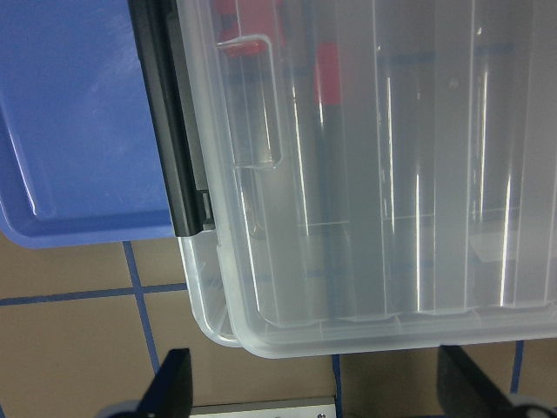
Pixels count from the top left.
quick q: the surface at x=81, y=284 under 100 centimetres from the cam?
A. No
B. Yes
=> B.
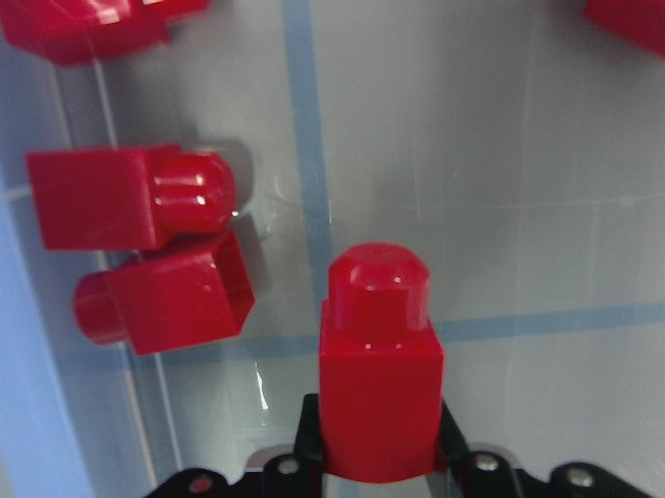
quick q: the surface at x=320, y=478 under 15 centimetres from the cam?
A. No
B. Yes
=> B.
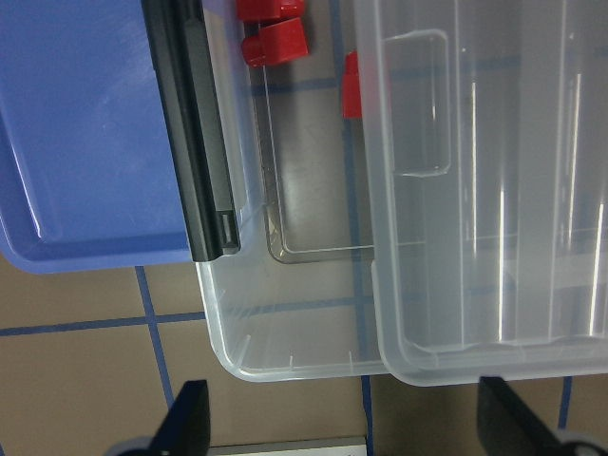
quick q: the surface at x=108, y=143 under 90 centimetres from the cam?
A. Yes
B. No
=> A.
